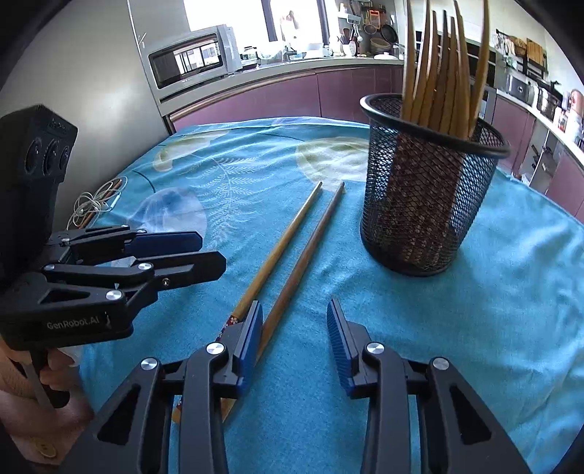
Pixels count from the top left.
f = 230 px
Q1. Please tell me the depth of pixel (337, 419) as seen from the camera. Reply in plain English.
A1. The estimated depth of pixel (337, 419) from the camera is 9.0 cm.

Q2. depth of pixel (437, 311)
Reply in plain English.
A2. The photo places pixel (437, 311) at a depth of 11.7 cm.

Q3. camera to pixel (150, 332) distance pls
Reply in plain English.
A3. Along the camera's viewing axis, pixel (150, 332) is 13.5 cm out.

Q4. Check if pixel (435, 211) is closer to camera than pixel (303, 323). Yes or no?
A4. yes

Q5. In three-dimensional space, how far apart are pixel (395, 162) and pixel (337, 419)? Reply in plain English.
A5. The distance separating pixel (395, 162) and pixel (337, 419) is roughly 13.3 cm.

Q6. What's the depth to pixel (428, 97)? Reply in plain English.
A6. From where the picture was taken, pixel (428, 97) is about 10.2 cm away.

